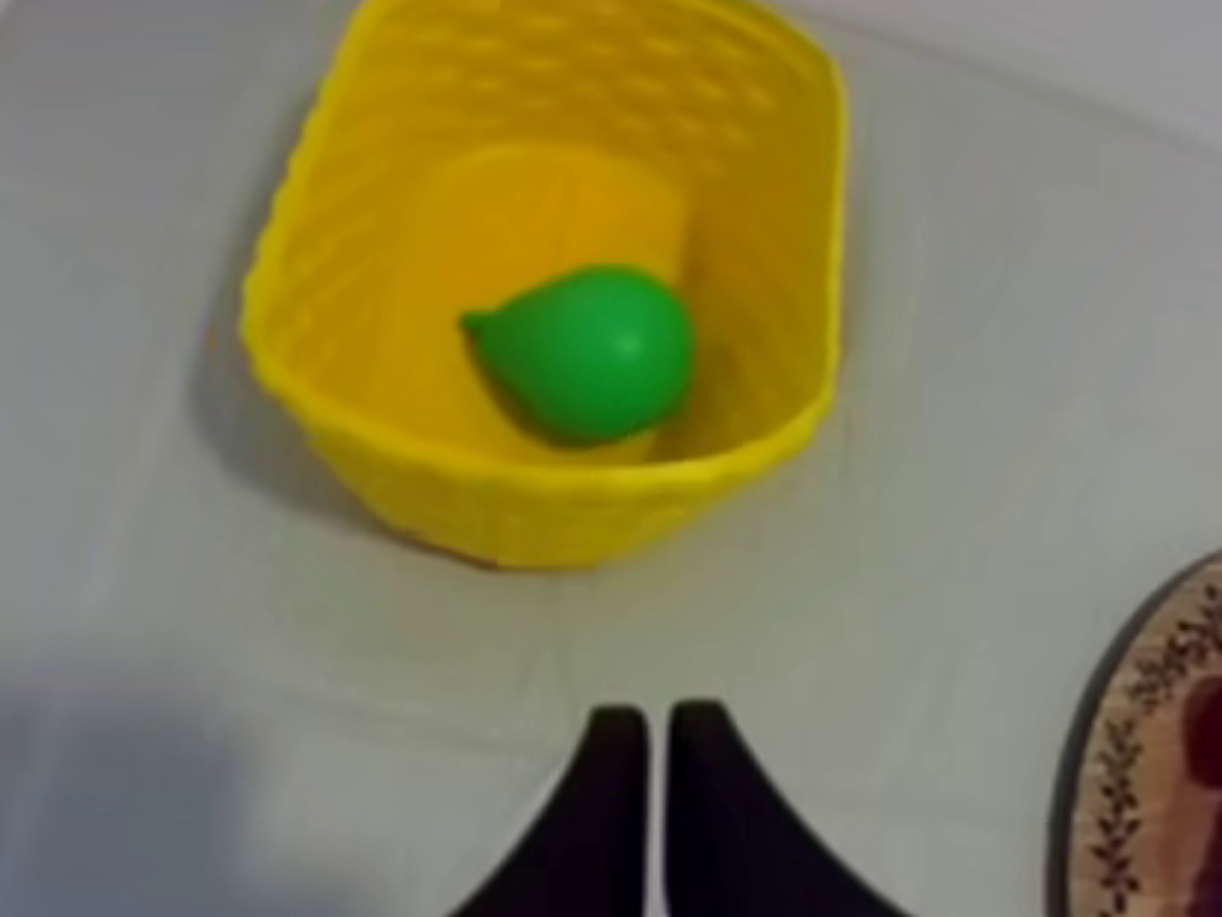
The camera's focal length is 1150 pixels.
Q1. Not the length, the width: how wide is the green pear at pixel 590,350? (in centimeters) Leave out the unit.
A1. 8.2

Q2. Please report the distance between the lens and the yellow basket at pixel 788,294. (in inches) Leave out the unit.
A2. 16.0

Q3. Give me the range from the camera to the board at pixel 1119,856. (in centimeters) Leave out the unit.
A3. 42.7

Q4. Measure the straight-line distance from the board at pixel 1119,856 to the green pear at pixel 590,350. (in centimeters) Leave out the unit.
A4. 29.4

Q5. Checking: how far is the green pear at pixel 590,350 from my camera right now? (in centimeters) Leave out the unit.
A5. 42.7

